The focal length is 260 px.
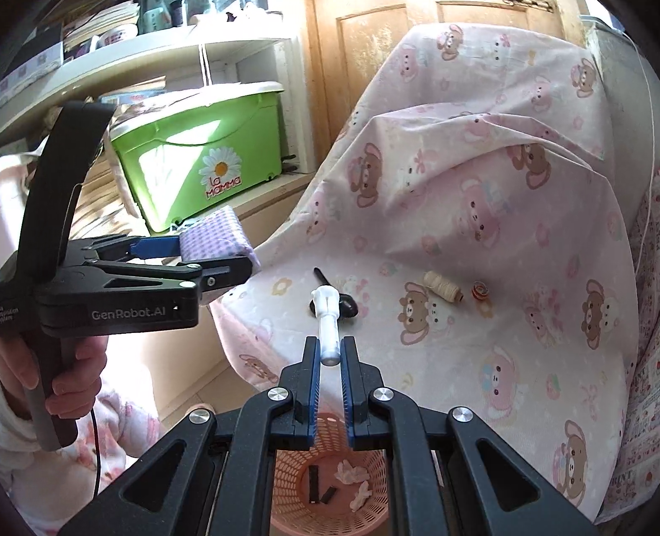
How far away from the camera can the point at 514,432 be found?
0.485ft

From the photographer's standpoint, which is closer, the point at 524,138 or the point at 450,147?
the point at 524,138

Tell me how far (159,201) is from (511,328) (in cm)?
65.3

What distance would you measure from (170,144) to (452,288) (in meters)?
0.562

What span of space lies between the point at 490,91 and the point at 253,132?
53.6 cm

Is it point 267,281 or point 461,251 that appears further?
point 267,281

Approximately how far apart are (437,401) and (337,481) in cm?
44.0

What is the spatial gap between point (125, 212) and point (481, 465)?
0.590 metres

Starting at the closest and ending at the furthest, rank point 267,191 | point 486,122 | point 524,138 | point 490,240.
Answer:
point 524,138 → point 486,122 → point 490,240 → point 267,191

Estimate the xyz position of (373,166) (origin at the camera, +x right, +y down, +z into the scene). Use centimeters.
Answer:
(6.5, -15.6, 36.7)

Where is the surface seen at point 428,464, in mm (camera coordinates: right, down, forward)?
(23, 45, 43)

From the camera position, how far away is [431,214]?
311 mm

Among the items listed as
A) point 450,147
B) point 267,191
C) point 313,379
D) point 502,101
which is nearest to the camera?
point 313,379

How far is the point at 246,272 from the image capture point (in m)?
0.162

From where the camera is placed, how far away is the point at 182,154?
1.448 feet

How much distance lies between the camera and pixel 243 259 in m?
0.157

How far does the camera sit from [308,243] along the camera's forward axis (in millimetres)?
393

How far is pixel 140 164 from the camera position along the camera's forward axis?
0.379 metres

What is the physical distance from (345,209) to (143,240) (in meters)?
0.294

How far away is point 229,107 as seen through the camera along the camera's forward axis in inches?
18.41

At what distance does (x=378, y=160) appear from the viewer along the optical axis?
0.359 metres

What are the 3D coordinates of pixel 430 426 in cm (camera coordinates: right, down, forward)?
(3.0, 4.7, 6.1)
